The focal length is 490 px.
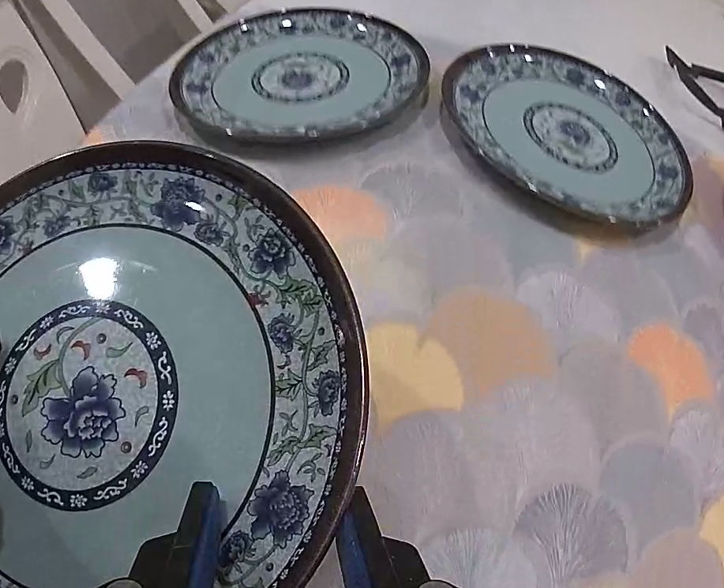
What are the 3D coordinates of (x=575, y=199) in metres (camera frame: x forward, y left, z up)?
(0.252, -0.120, 0.056)

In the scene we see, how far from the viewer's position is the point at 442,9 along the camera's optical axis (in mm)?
413

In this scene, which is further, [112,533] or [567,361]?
[567,361]

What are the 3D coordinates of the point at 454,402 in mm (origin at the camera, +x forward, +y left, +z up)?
(195, -39, -43)

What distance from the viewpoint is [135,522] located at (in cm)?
11.1

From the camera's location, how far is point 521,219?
250 millimetres

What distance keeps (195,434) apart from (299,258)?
5.6cm

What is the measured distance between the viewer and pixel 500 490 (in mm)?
176

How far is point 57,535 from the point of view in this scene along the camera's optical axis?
0.108 meters

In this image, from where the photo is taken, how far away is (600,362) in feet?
0.681

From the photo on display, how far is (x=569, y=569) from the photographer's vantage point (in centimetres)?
15.9

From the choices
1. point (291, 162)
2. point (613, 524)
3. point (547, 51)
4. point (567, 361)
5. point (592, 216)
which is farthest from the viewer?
point (547, 51)

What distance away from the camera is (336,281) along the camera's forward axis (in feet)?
0.414

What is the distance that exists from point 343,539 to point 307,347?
0.050 metres

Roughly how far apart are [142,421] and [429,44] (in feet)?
1.132

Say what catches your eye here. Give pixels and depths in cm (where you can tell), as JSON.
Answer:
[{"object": "black stand", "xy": [715, 88]}, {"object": "fan-patterned cloth", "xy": [542, 409], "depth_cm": 19.5}]

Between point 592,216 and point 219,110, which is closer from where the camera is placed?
point 592,216

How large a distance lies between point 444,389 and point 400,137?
0.156 meters
